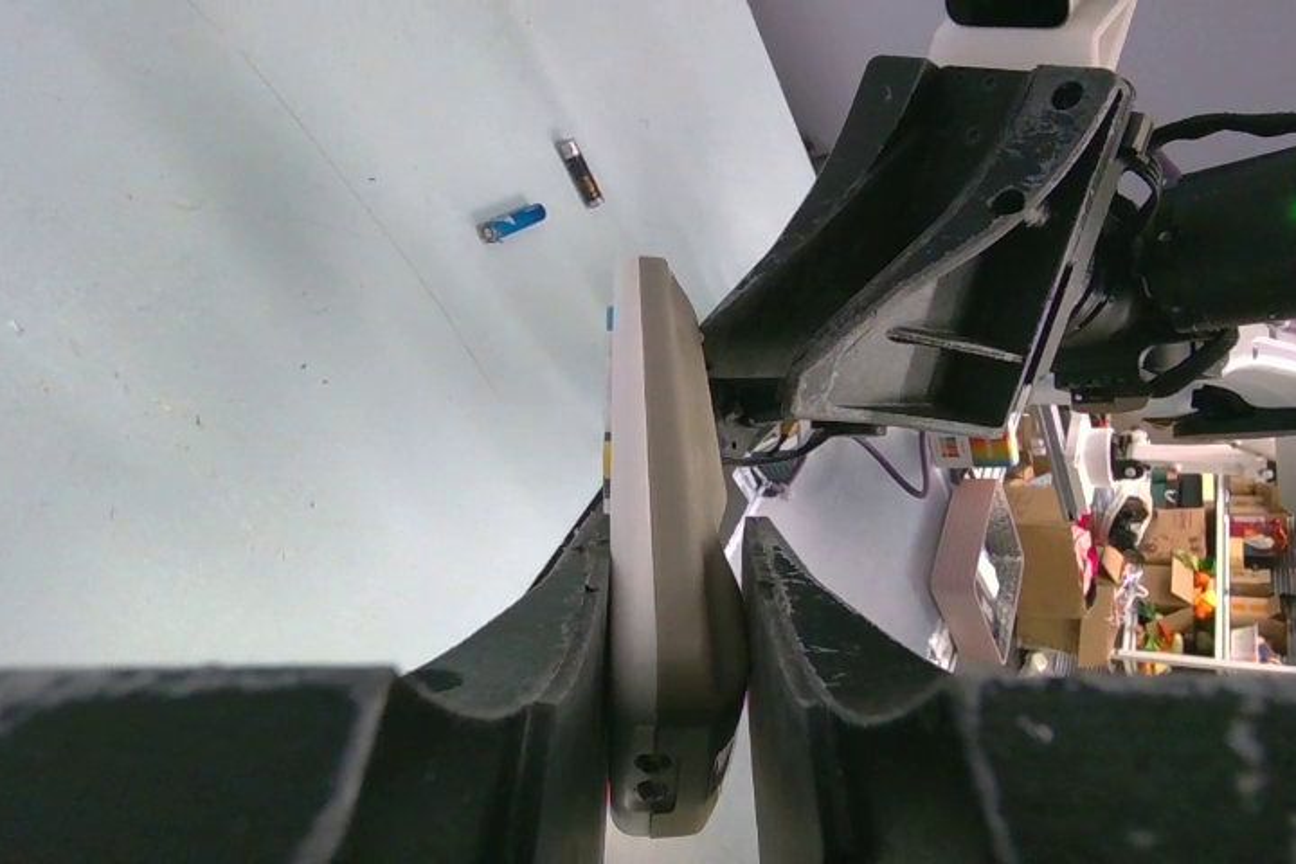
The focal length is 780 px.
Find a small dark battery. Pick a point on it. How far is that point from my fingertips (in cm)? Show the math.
Where the fingertips would meet: at (688, 532), depth: about 14.9 cm
Small dark battery: at (587, 188), depth: about 47.8 cm
Ahead = object depth - fingertip depth = 47.8 - 14.9 = 32.9 cm
Right of the fingertips: about -6.6 cm
Down from the fingertips: about -17.0 cm
Straight-line distance = sqrt(ahead^2 + right^2 + down^2) = sqrt(32.9^2 + (-6.6)^2 + (-17.0)^2) = 37.6 cm
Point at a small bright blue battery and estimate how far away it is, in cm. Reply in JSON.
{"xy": [524, 216], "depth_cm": 43.2}
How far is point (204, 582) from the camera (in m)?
0.30
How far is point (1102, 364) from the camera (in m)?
0.33
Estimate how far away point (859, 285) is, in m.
0.24
